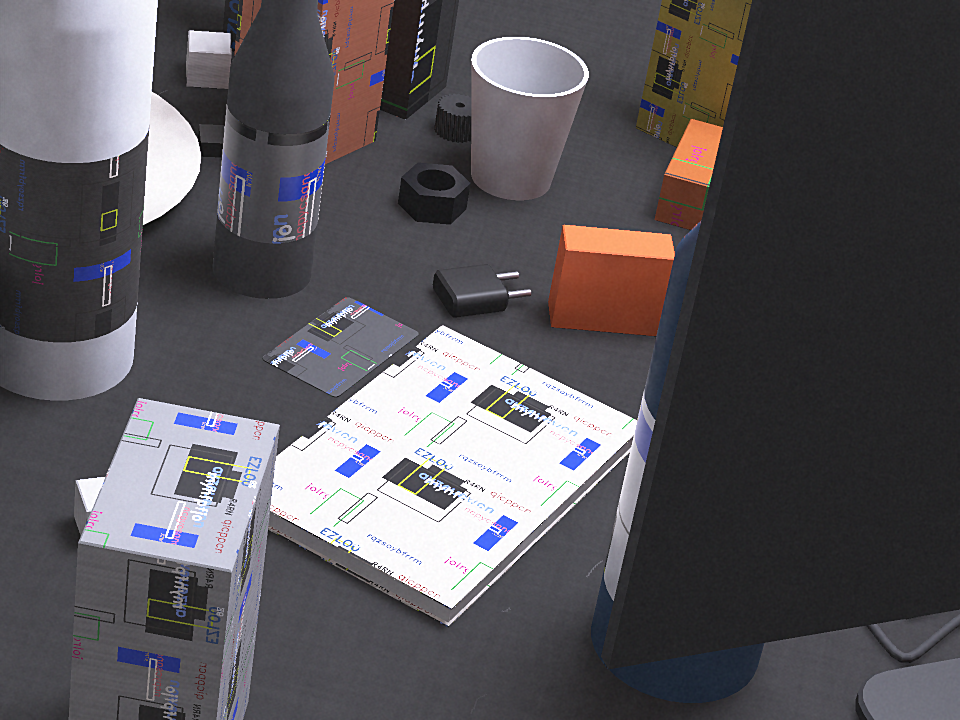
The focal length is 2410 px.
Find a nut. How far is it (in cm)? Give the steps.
Position in the image: (434, 193)
Endpoints: (400, 190), (468, 196)
Size in pixels = sqrt((468 - 400)^2 + (196 - 190)^2) = 68 px
True size: about 4.4 cm
Depth = focal length * true size / size in pixels = 2410 * 4.4 / 68 = 155.9 cm
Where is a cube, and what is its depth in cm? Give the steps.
Position in the image: (208, 59)
Endpoints: (206, 87), (210, 32)
Size in pixels = sqrt((210 - 206)^2 + (87 - 32)^2) = 55 px
True size: about 3.8 cm
Depth = focal length * true size / size in pixels = 2410 * 3.8 / 55 = 166.5 cm
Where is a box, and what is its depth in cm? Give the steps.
Position in the image: (610, 280)
Endpoints: (606, 331), (615, 229)
Size in pixels = sqrt((615 - 606)^2 + (331 - 229)^2) = 102 px
True size: about 6.3 cm
Depth = focal length * true size / size in pixels = 2410 * 6.3 / 102 = 148.9 cm
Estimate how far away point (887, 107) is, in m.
0.878
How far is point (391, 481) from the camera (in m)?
1.294
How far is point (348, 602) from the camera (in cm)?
123.2
